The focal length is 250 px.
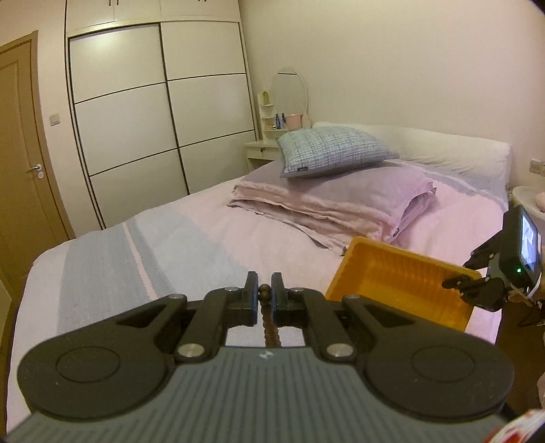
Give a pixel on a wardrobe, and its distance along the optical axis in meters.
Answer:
[153, 119], 1.838 meters

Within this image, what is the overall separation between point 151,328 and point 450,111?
1.74m

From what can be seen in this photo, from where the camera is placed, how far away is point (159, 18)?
4.887ft

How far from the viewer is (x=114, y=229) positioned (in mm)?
1102

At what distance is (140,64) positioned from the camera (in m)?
1.59

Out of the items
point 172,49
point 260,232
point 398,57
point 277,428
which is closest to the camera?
point 277,428

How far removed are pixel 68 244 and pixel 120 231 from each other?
1.034ft

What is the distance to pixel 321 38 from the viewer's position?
1542mm

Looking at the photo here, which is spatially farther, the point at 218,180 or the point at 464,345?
the point at 218,180

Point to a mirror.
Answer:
(289,102)

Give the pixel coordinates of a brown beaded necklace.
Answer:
[268, 323]

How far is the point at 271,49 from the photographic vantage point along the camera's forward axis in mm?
1900

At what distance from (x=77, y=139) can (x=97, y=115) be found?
0.24 meters

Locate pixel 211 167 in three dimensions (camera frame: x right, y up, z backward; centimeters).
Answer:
(-52.5, 48.7, -233.9)

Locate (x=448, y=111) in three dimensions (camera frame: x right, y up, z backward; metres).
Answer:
(1.130, 0.658, -1.159)

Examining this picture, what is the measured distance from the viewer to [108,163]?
1.72 meters

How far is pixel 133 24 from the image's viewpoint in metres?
1.39

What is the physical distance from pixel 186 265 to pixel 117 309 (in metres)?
0.26

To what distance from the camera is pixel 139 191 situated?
6.445ft

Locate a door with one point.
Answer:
(20, 153)

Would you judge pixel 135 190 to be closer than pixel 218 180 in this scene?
Yes
